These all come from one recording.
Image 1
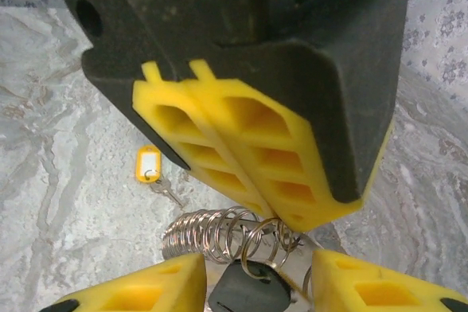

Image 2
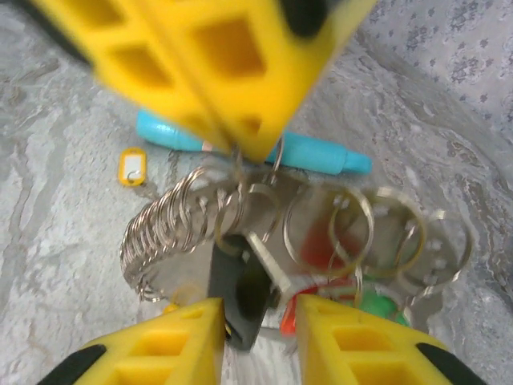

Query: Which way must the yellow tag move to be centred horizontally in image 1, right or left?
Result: Right.
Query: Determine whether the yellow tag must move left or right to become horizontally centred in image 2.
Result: Right.
